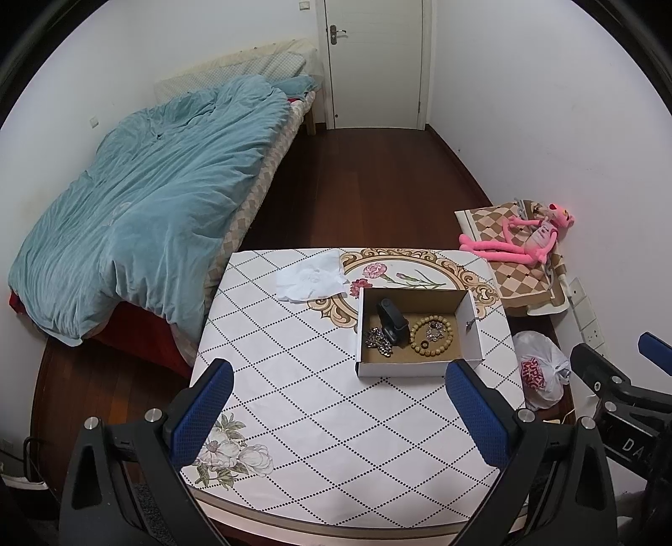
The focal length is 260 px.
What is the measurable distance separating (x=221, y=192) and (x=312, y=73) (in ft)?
5.677

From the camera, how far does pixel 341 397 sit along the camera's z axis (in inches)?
13.93

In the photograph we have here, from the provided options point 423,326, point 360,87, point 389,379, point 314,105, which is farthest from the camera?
point 314,105

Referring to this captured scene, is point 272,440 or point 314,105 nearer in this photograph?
point 272,440

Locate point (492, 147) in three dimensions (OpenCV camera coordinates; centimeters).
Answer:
(83.7, -74.9, 106.6)

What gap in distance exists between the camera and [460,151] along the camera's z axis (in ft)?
4.823

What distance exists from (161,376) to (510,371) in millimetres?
1130

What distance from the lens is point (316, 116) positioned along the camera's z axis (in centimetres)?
196.7

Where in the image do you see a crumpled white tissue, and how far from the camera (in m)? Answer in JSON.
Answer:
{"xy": [311, 277], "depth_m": 0.478}

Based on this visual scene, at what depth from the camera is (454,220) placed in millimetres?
1241

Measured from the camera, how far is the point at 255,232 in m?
1.238

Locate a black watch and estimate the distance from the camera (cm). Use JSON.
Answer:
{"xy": [393, 321], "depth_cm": 37.1}

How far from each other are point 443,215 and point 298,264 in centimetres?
105.8

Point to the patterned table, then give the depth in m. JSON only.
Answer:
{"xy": [294, 378], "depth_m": 0.375}

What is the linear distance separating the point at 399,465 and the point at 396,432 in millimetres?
51

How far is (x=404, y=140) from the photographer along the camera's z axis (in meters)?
1.880

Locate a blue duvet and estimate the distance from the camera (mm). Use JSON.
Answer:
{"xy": [147, 210], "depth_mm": 404}

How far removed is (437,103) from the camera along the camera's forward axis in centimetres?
162.8

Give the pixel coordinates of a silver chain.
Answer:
[378,342]

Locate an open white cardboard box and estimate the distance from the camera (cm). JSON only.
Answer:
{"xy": [468, 332], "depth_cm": 35.8}

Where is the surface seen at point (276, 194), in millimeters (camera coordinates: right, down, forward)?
(-362, -539, 1437)

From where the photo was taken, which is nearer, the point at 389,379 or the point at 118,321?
the point at 389,379

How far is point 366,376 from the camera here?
0.369 meters
